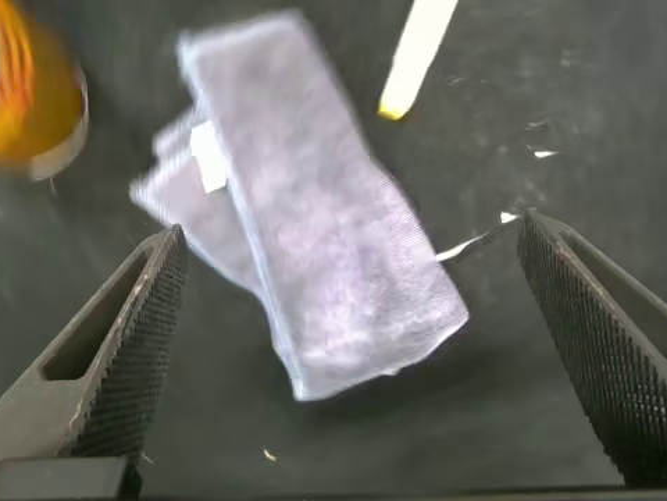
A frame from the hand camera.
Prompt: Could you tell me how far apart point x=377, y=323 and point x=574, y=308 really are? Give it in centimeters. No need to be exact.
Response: 14 cm

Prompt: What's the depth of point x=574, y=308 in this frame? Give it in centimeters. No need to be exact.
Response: 10 cm

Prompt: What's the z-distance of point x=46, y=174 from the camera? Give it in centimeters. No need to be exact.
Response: 20 cm

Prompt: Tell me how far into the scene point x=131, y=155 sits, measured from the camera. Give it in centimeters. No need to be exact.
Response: 21 cm

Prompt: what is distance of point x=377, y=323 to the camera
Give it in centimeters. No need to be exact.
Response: 23 cm

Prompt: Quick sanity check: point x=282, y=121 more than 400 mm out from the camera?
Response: nope

